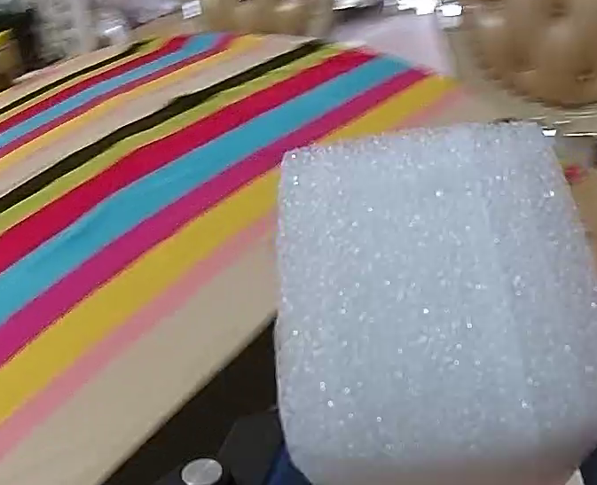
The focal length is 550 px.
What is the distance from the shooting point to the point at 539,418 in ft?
0.227

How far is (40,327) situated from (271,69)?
19.73 inches

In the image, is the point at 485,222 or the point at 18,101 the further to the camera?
the point at 18,101

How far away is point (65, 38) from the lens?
243.4 centimetres

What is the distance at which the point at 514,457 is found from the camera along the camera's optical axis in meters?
0.069

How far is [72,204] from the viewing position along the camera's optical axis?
47.3 centimetres

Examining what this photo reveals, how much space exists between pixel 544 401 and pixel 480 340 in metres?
0.013

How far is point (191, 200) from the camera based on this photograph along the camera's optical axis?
0.437 metres

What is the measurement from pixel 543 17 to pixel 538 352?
99.0 cm

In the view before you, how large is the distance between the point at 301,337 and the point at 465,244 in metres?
0.030

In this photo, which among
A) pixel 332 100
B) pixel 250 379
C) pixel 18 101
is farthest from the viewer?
pixel 18 101

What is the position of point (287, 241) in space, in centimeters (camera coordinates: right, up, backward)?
(-0.2, 0.0, -9.4)

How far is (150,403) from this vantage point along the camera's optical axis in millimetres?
265

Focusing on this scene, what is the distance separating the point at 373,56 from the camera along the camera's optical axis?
0.718m

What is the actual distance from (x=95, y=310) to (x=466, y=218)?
302 mm

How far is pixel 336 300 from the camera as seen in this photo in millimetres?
85

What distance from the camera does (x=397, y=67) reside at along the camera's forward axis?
2.164 feet

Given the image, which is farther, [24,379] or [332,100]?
[332,100]

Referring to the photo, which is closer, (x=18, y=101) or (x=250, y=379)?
(x=250, y=379)

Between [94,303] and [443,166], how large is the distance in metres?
0.302

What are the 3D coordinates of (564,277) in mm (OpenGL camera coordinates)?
(42, -6, -79)

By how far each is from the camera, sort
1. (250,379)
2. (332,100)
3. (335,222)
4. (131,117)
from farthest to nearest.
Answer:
(131,117)
(332,100)
(250,379)
(335,222)

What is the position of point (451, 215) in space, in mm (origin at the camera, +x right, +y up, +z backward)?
(25, 5, -89)
